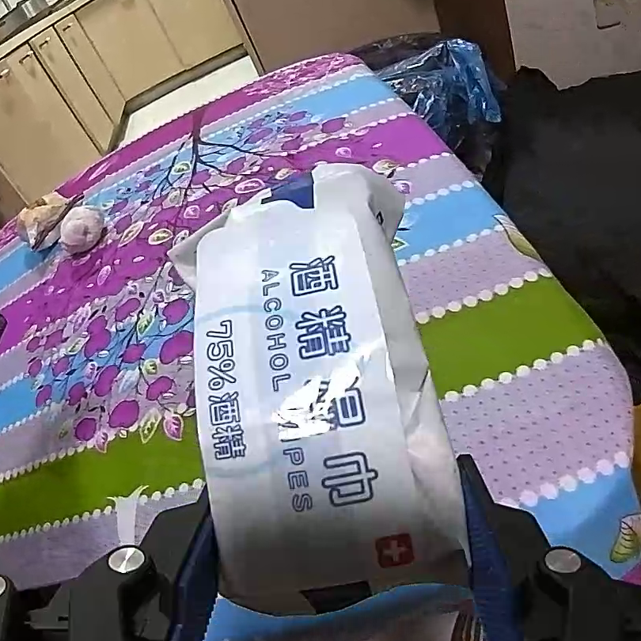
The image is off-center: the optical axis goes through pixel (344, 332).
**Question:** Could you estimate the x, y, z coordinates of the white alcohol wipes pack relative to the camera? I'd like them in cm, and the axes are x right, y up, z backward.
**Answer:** (-0.7, -0.6, -10.0)

